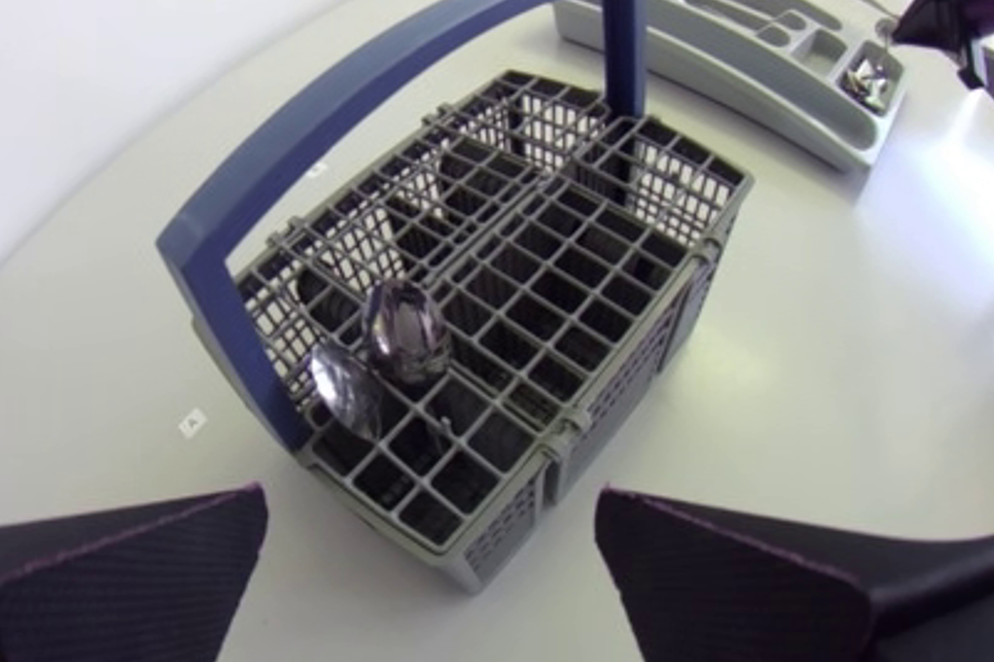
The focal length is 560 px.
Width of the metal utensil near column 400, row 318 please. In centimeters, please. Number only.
3

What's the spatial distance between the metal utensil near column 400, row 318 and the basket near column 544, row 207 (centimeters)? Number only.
8

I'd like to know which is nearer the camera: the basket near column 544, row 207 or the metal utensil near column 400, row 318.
metal utensil

